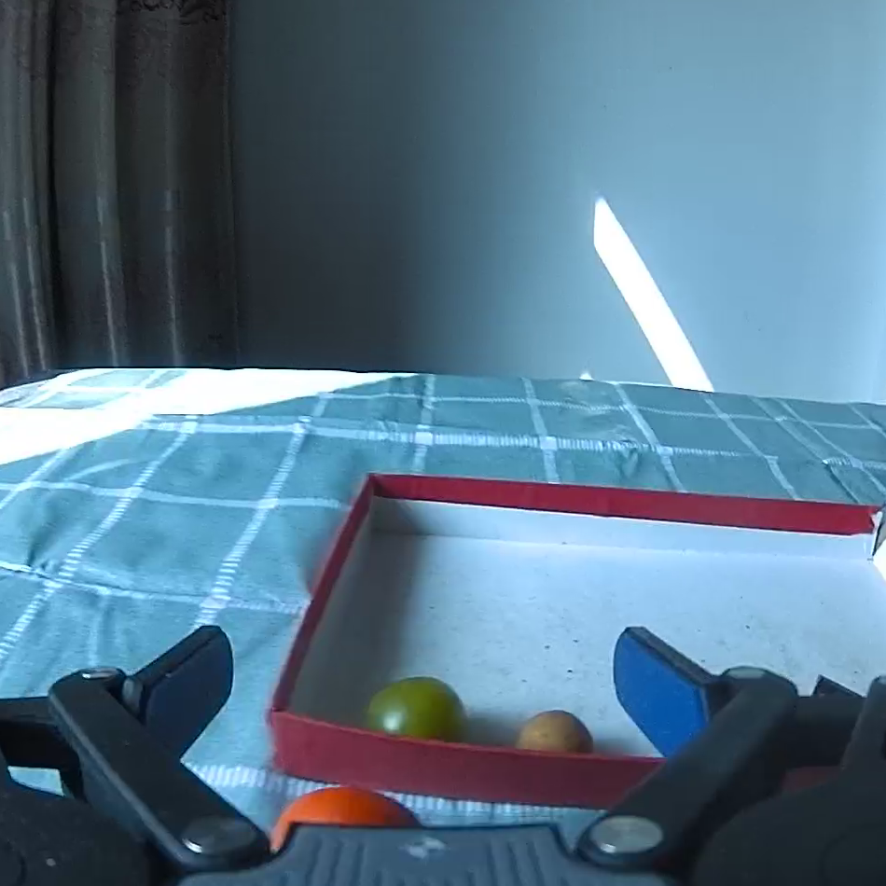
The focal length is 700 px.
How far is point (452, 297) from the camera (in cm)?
120.3
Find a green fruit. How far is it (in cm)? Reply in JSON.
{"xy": [421, 708], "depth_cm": 22.6}
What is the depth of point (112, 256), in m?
0.93
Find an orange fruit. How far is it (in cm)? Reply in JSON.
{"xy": [332, 805], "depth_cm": 17.6}
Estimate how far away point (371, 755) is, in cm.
21.5
